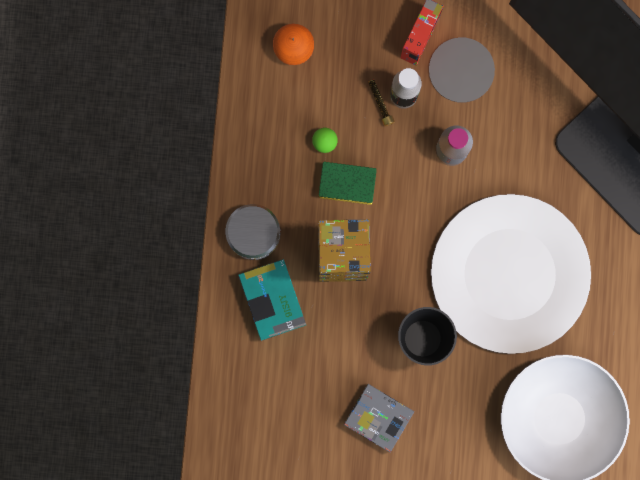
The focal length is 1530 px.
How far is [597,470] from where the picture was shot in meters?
2.326

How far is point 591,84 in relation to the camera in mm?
2307

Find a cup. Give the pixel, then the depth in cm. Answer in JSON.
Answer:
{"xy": [427, 336], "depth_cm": 239.1}

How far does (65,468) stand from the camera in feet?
10.859

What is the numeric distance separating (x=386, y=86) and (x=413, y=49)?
9.5 cm

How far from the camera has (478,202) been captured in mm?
2398

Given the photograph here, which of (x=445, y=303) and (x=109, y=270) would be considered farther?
(x=109, y=270)

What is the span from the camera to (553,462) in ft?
7.744

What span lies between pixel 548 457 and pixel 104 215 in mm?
1357

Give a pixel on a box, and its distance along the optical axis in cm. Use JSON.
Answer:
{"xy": [344, 250], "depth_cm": 222.1}

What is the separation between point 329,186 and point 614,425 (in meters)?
0.575

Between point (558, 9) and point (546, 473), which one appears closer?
point (558, 9)

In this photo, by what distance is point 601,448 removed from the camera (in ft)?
7.729

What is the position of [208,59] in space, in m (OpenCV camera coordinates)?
(-0.248, -0.402, 3.401)

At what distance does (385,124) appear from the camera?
2.413 metres

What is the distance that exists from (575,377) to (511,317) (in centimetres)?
13.5

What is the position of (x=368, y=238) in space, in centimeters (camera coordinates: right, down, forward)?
(7.1, -0.2, 222.3)

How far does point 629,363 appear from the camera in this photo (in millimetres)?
2392

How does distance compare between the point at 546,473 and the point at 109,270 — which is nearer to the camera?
the point at 546,473
